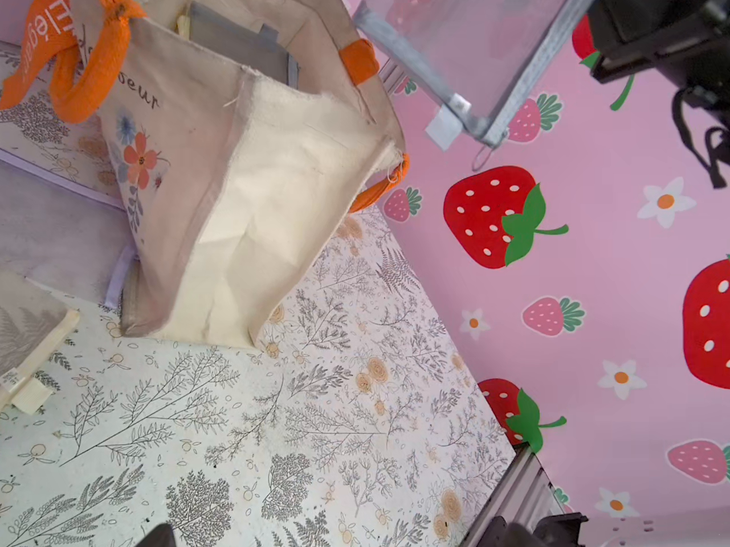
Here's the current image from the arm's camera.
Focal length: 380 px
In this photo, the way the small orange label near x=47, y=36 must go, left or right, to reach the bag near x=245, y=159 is right.
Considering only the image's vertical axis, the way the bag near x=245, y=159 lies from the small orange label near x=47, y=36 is down.
